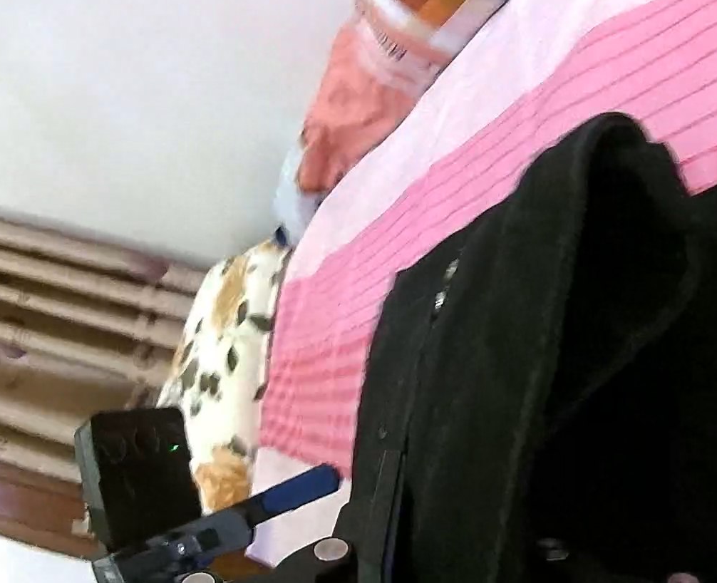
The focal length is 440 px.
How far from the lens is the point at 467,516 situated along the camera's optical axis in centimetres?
6.6

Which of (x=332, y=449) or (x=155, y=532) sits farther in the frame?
(x=332, y=449)

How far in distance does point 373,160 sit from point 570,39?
0.354m

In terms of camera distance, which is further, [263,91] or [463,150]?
[263,91]

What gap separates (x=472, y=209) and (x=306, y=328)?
1.344ft

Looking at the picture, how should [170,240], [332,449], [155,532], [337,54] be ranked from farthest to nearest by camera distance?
[170,240], [337,54], [332,449], [155,532]

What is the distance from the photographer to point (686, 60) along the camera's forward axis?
0.530 feet

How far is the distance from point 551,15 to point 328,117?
1.212 ft

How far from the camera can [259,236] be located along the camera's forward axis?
1.194 meters

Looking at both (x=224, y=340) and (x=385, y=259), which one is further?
(x=224, y=340)

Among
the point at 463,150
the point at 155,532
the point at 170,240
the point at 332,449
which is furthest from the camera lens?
the point at 170,240

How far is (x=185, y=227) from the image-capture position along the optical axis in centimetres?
117.4

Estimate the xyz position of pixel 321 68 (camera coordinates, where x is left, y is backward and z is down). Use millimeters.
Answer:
(77, -683, -381)

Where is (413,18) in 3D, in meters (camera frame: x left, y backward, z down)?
(-0.044, -0.411, -0.298)

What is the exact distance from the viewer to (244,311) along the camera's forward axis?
88.1cm

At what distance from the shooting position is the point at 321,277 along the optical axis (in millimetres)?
679

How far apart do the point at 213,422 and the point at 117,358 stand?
524 millimetres

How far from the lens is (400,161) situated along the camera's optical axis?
503 mm

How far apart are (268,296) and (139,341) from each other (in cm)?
58.8

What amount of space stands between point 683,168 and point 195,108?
2.769 ft

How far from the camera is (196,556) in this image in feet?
0.558

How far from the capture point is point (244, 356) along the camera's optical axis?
84.7 cm

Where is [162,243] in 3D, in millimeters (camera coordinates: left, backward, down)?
(606, -1260, -161)
